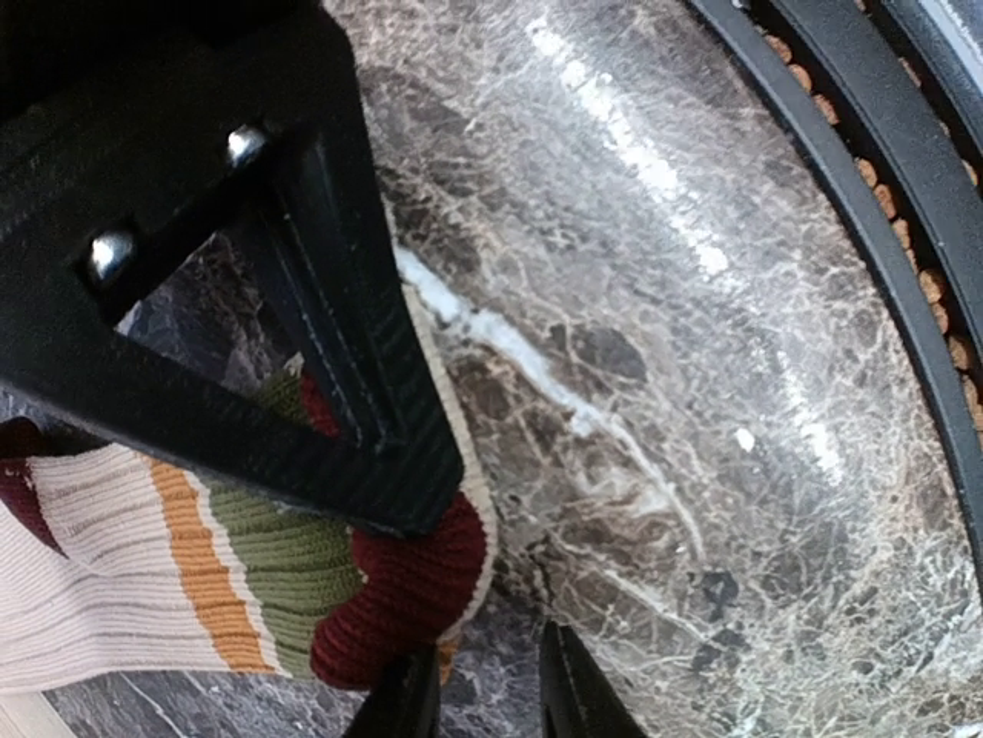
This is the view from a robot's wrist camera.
What is the forward (approach-axis) distance from the jaw tips to the sock?
0.018 meters
Could you tell me how far to the left or right the sock is from the fingers?
left by 0.090 meters
